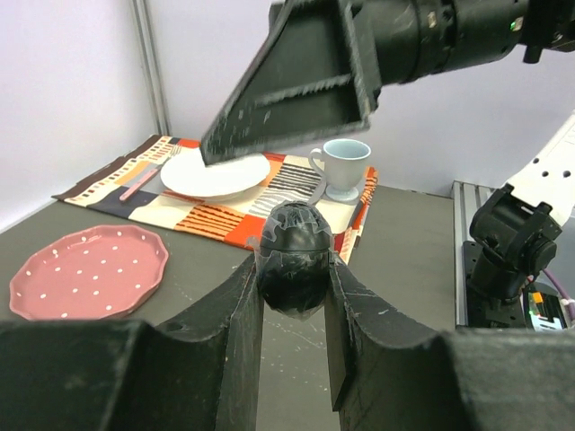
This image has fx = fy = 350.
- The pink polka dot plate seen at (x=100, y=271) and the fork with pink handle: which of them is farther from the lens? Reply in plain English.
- The fork with pink handle is the more distant one.
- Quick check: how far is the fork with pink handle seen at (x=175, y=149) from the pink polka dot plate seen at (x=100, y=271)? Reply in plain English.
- It's about 41.1 cm.
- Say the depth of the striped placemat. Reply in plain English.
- Close to 61.4 cm.
